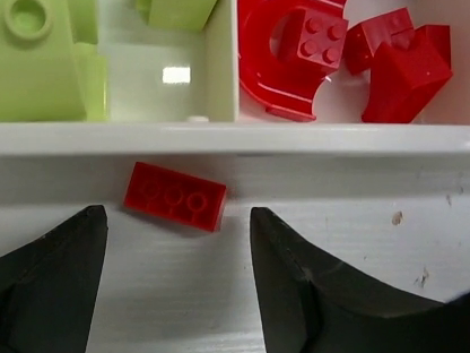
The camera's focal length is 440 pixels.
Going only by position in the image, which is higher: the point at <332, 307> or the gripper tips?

the gripper tips

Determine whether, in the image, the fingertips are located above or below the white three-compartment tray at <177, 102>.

below

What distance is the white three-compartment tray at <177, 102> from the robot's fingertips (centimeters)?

4.0

